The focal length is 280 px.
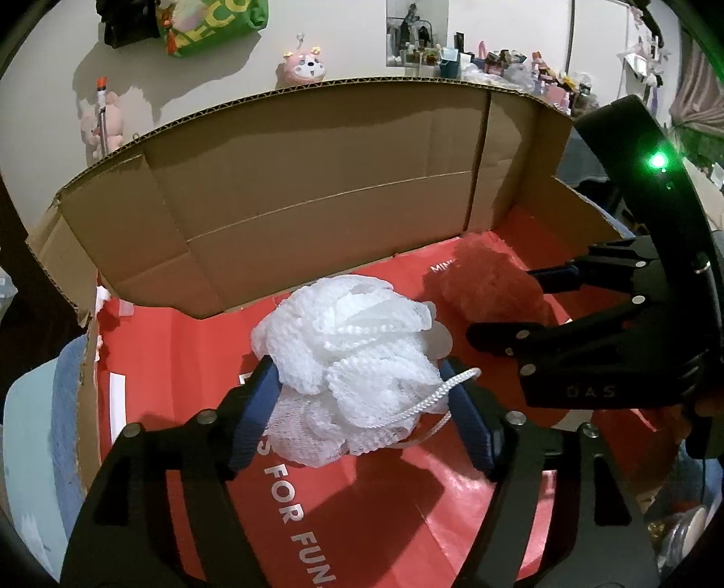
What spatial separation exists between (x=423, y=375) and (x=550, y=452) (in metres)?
0.059

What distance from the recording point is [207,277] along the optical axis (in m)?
0.166

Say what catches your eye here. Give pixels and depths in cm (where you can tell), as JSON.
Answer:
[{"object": "cardboard box", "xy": [316, 180], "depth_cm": 15.2}, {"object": "green bag", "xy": [208, 27]}, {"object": "white mesh bath pouf", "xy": [353, 334]}]

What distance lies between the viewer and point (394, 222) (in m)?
0.199

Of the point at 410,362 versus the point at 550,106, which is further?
the point at 550,106

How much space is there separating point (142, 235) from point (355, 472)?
0.177m

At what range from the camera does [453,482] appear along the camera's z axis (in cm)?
11.6

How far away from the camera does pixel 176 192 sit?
119 mm

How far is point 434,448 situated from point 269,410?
0.093 m

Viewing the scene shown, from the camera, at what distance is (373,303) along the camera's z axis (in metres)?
0.118

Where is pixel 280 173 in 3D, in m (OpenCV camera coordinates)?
(-0.043, -0.063, 0.140)

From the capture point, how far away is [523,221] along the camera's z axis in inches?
9.18

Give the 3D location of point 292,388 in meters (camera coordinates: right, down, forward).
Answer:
(-0.028, 0.042, 0.109)

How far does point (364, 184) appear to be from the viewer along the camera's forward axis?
0.167 m

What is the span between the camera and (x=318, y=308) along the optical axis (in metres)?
0.112

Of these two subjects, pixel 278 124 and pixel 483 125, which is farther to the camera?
pixel 483 125

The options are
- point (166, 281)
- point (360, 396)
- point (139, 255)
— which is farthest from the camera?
point (166, 281)

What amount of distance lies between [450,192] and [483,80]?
83.4 centimetres
